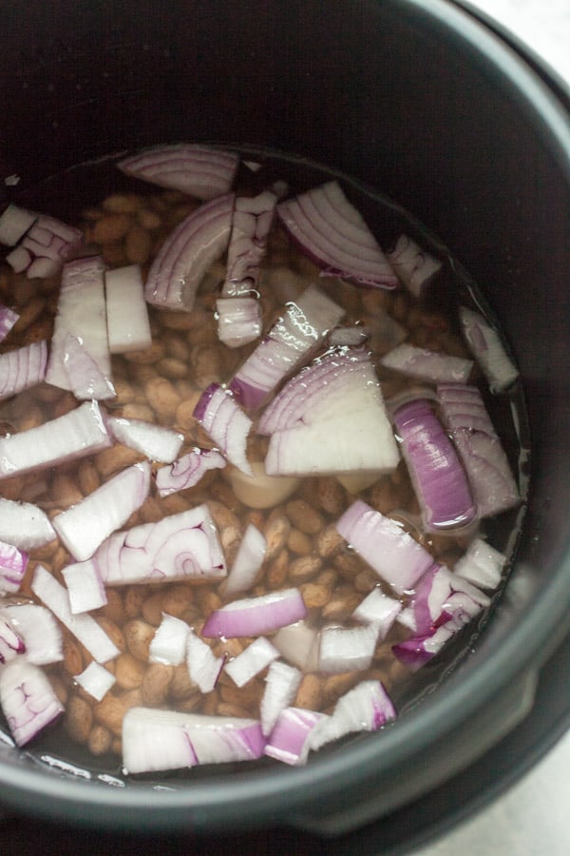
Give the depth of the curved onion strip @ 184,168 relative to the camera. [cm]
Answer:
~45.6 cm.
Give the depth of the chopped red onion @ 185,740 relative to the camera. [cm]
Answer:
~38.7 cm.
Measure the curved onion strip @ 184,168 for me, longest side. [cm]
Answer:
~4.1 cm.
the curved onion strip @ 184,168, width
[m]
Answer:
~0.016 m.
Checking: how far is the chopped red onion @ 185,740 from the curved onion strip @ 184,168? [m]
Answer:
~0.194 m.
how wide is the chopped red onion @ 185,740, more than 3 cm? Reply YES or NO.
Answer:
NO.
